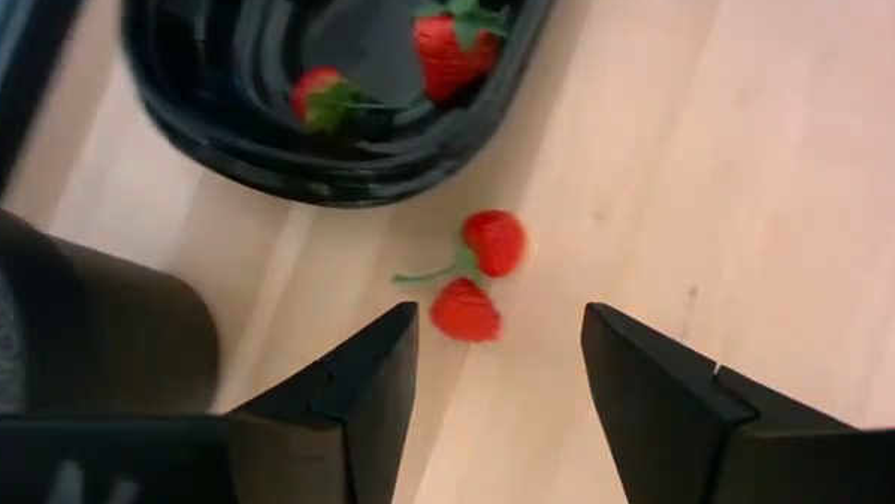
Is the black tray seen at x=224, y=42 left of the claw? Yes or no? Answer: yes
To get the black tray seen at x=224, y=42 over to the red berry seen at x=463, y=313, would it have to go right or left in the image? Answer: right
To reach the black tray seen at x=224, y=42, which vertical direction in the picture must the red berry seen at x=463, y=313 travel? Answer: up
